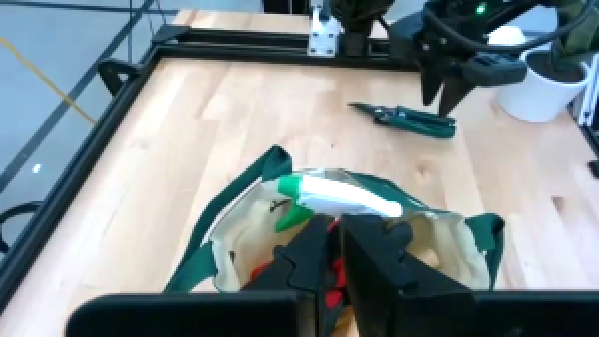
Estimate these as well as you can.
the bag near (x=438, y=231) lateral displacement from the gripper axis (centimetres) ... right 9.7
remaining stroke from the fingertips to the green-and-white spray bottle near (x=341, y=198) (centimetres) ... 10.1
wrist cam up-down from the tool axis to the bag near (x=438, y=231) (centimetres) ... down 7.1
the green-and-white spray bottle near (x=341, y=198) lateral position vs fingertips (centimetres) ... right 1.8
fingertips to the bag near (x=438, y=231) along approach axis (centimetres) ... 11.2
